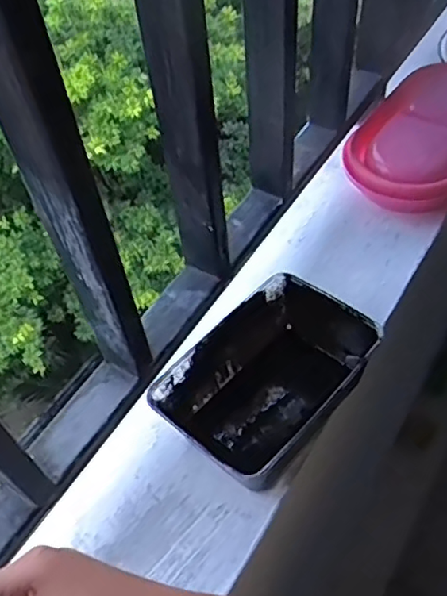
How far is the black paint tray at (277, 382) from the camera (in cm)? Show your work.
Edge pixels: (332, 296), (201, 449)
Actual size ≈ 17.0 cm
Size in the image = √((332 − 201)² + (449 − 296)²) = 201 px
Focal length ≈ 590 px
Depth = focal length × actual size / size in the image = 590 × 17.0 / 201 = 49.9 cm
